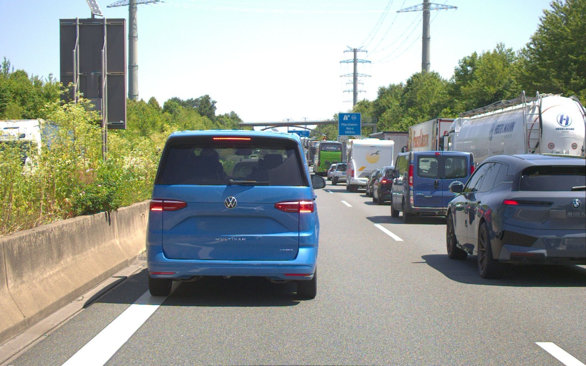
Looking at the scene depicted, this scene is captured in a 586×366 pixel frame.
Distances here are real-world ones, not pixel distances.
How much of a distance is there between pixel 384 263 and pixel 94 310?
20.4 ft

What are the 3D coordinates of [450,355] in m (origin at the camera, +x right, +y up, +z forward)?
(1.29, -1.42, 8.48)

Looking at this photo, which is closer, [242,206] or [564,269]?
[242,206]

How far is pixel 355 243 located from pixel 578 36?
6256 cm

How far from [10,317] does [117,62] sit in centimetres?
1122

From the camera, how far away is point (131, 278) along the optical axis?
14.2m

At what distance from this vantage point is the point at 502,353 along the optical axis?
8.61 m

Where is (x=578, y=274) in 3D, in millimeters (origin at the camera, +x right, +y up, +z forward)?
(4115, -1357, 14960)

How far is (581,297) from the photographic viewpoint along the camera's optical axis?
1232cm

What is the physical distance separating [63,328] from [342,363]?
3.33 m

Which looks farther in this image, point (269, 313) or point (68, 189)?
point (68, 189)

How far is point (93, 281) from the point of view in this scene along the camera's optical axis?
12554 mm

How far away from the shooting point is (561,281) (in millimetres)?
13997

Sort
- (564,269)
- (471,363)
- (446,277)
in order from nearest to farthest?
1. (471,363)
2. (446,277)
3. (564,269)

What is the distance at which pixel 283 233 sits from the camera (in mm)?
10960

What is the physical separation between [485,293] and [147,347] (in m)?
5.30

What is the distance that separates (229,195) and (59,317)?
6.96 ft

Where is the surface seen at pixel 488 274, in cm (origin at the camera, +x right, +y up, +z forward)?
(277, -134, 1470)

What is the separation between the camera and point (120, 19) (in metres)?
19.9

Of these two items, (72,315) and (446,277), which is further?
(446,277)

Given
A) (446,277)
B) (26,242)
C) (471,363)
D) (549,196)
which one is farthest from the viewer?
(446,277)

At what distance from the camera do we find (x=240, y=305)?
36.9ft

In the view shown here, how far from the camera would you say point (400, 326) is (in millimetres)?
9905
